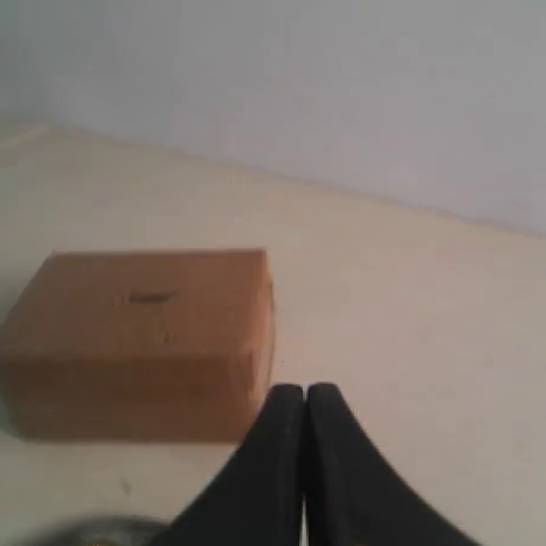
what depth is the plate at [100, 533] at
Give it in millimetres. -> In camera coordinates, the plate at [100, 533] has a depth of 404 millimeters.
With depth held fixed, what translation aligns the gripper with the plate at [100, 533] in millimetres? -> To point right at the plate at [100, 533], I need to shift 135 millimeters left and 240 millimeters down.
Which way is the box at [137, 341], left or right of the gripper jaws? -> The box at [137, 341] is positioned to the gripper's left.
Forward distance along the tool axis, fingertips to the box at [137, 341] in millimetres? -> The remaining forward travel before the fingers are even with the box at [137, 341] is 273 millimeters.
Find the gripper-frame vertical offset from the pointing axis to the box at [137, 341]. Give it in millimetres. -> The TCP, moving up or down in the gripper's frame to center on the box at [137, 341], needs to go 125 millimeters down.
